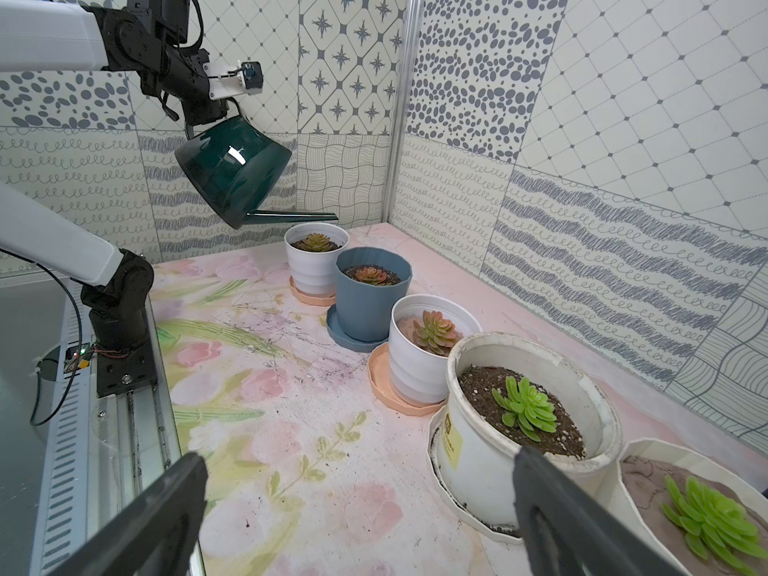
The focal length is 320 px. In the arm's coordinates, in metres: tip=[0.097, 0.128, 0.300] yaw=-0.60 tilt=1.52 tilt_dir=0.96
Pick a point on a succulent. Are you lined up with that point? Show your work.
Succulent: pixel (711, 519)
Going straight down, the gripper lands: below the image
Gap right in the image ≈ 0.309 m
Gap up in the image ≈ 0.083 m
Image right, in the arm's axes = (cos(yaw), sin(yaw)) = (cos(-0.60), sin(-0.60)) = (0.825, -0.565)
Image up, in the arm's axes = (-sin(yaw), cos(yaw)) = (0.565, 0.825)
Move = gap right × image right + gap up × image up = 0.309 × (0.825, -0.565) + 0.083 × (0.565, 0.825) = (0.302, -0.106) m
Goal = tip + move = (0.097, 0.128) + (0.302, -0.106) = (0.399, 0.022) m
Distance to move = √(0.302² + (-0.106)²) = 0.320 m
Lined up (within 0.02 m)? 0.320 ≥ 0.02, so no
